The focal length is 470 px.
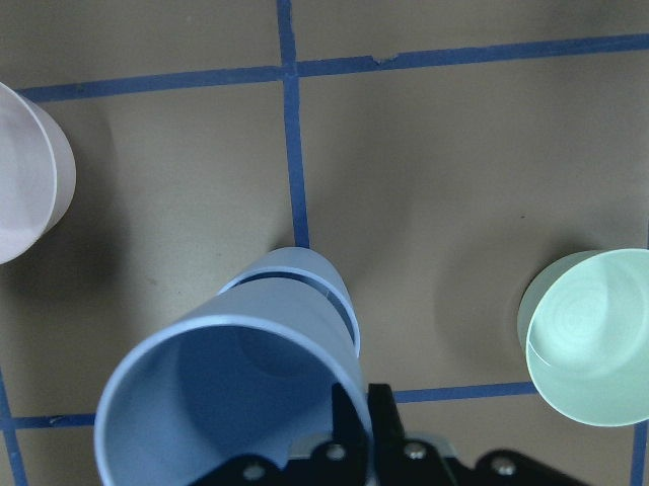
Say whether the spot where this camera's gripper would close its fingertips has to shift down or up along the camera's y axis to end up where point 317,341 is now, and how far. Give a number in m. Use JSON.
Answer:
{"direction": "up", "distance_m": 0.028}

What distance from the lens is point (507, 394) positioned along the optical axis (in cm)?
35.0

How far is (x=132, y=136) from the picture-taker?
31.4 centimetres

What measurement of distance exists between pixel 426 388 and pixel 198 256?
0.632 feet

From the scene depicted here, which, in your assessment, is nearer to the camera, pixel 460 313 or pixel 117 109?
pixel 117 109

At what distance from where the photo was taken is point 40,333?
340 millimetres

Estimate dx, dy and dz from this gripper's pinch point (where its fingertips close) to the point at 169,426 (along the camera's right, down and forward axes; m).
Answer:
(-0.072, 0.012, 0.019)

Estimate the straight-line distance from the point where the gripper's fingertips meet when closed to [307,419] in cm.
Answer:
6.4

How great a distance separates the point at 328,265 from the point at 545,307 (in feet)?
0.519

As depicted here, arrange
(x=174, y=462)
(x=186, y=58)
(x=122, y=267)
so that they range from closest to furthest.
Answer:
(x=174, y=462) < (x=186, y=58) < (x=122, y=267)

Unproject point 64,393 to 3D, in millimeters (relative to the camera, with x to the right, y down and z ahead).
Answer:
(-195, 111, 350)

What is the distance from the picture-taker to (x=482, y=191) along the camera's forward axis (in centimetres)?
32.3

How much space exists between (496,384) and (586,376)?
6.3 centimetres

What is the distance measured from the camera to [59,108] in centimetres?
31.0

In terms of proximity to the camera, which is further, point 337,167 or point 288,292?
point 337,167

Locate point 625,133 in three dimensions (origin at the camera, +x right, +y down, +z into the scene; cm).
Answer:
(20.1, -7.5, 31.4)

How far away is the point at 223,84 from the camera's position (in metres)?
0.308

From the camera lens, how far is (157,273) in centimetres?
33.2

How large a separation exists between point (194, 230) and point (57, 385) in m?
0.159

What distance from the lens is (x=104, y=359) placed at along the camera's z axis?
1.132 ft

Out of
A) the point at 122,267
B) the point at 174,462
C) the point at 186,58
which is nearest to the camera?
the point at 174,462

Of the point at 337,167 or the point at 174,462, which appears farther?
the point at 337,167

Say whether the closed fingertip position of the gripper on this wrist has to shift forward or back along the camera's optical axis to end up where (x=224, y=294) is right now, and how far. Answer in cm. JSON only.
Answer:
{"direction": "forward", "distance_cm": 2.0}

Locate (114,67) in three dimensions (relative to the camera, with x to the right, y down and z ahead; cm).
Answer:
(-13.8, -11.6, 30.6)

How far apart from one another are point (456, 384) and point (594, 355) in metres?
0.101

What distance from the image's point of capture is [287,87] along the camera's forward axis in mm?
309

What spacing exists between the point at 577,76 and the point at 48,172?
353mm
